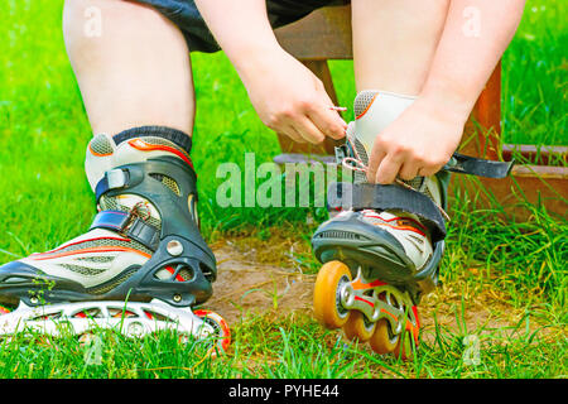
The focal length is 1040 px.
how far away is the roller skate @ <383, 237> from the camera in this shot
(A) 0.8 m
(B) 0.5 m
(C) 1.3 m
(C) 1.3 m
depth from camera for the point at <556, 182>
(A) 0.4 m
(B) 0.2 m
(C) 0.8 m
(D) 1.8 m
(D) 1.8 m
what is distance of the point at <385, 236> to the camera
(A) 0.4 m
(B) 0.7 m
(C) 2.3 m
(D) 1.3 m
(D) 1.3 m
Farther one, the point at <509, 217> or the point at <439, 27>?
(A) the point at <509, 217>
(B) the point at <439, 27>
(A) the point at <509, 217>
